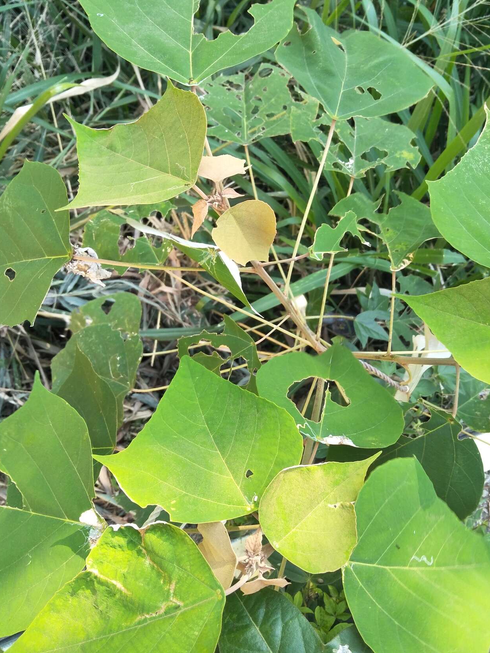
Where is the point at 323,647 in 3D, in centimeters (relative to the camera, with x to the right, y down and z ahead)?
(6, 24, 41)

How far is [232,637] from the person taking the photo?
1.36 feet

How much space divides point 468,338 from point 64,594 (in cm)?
32

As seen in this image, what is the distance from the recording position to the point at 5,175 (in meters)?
1.18

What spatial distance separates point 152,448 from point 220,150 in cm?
82

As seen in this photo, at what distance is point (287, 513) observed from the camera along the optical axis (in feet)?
1.28

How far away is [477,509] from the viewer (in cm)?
72

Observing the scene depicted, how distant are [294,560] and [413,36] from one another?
44.3 inches

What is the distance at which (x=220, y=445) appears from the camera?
0.43m

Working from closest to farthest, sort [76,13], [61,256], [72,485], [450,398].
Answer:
1. [72,485]
2. [61,256]
3. [450,398]
4. [76,13]

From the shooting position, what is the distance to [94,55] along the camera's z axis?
49.5 inches

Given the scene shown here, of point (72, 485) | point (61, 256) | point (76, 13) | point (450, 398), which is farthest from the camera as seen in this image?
point (76, 13)

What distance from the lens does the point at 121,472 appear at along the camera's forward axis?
392mm

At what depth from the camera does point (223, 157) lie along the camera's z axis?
1.50 feet

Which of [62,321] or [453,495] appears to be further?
[62,321]

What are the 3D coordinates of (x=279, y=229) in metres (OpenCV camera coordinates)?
(0.07, -0.20, 1.15)

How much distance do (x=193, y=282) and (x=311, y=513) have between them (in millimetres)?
857

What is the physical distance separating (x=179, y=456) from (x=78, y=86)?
0.97m

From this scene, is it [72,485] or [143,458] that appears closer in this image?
[143,458]

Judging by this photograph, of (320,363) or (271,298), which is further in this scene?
(271,298)

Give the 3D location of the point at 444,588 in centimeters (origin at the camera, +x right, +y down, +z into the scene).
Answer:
(14, 18, 38)

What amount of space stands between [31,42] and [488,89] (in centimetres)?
102

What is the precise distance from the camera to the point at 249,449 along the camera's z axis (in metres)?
0.42
